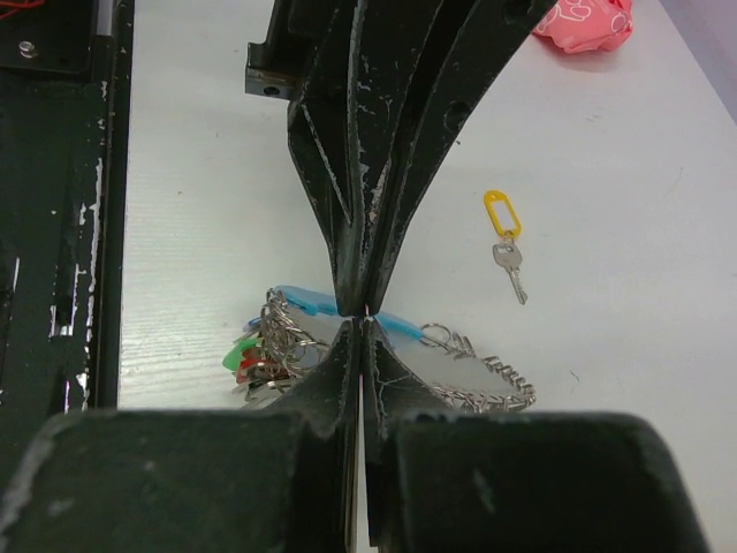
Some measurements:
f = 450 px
Q: Tell me the distance between pixel (261,195) and pixel (127,270). Answer in centimeters. Round it.
A: Measured in 3D, the distance from pixel (261,195) to pixel (127,270) is 10 centimeters.
Q: Would you say pixel (304,221) or pixel (348,330) is farther from the camera?
A: In terms of distance to the camera, between pixel (304,221) and pixel (348,330) the larger belongs to pixel (304,221).
Q: Can you tell if pixel (30,35) is more than 10 centimeters away from the camera?
A: Yes.
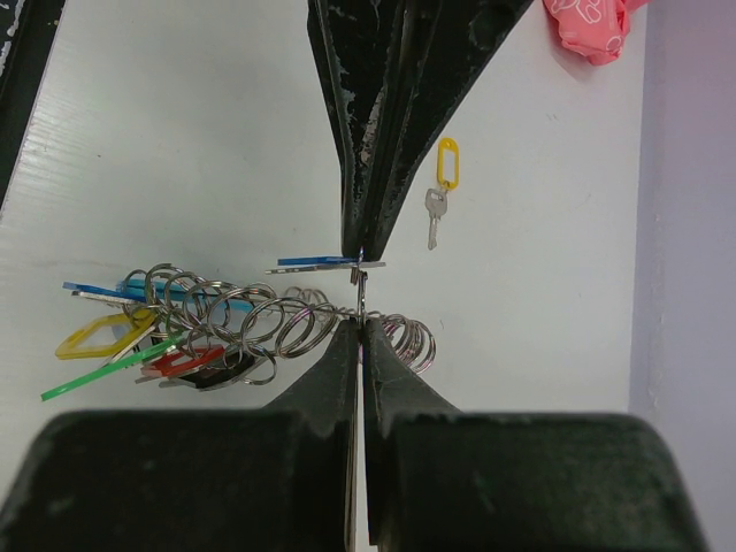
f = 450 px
Q: Tell me the distance between pixel (386,253) and pixel (512,238). Answer in centimeters. Round it.
A: Measured in 3D, the distance from pixel (386,253) to pixel (512,238) is 17 centimeters.
Q: Would you say pixel (386,253) or pixel (512,238) is farther from the camera?
A: In terms of distance to the camera, between pixel (386,253) and pixel (512,238) the larger belongs to pixel (512,238).
Q: Can you tell if pixel (382,288) is more than 21 centimeters away from the camera?
A: Yes.
